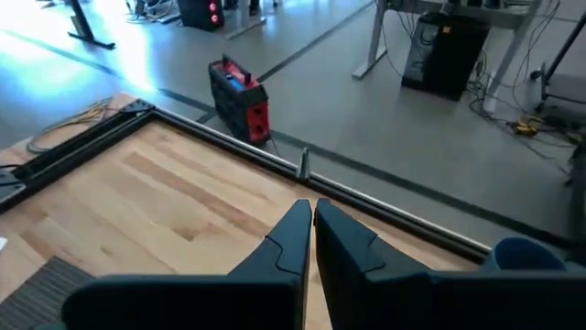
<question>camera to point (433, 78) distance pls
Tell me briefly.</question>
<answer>The distance from the camera to point (433, 78) is 95.6 inches.</answer>
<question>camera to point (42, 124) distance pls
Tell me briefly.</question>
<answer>The distance from the camera to point (42, 124) is 85.7 inches.</answer>
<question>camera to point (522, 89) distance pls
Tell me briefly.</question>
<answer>The distance from the camera to point (522, 89) is 100.0 inches.</answer>
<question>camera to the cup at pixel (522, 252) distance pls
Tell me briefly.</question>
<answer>The distance from the camera to the cup at pixel (522, 252) is 14.4 inches.</answer>
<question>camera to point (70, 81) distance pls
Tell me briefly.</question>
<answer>The distance from the camera to point (70, 81) is 105.0 inches.</answer>
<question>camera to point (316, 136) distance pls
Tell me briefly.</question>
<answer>The distance from the camera to point (316, 136) is 82.3 inches.</answer>
